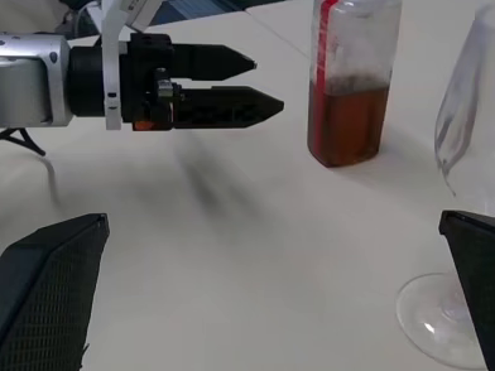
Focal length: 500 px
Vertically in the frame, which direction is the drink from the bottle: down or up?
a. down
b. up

a

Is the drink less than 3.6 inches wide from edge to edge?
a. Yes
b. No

a

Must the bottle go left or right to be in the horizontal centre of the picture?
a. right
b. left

b

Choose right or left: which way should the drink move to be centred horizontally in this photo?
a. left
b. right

a

